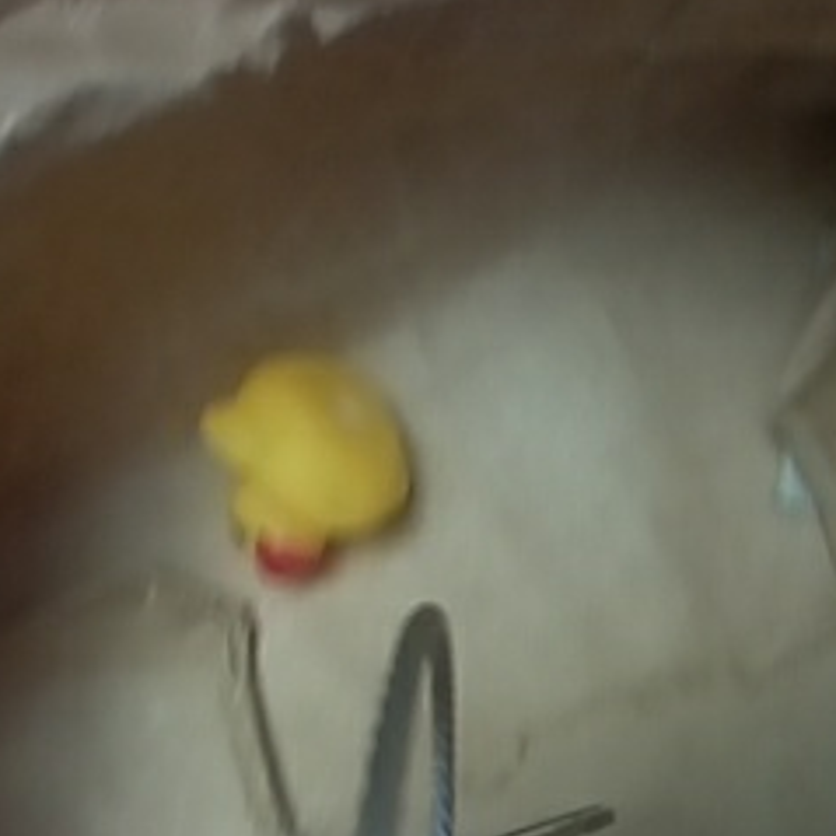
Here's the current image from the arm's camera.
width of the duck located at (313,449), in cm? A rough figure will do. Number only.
3
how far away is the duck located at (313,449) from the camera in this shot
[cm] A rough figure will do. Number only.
18
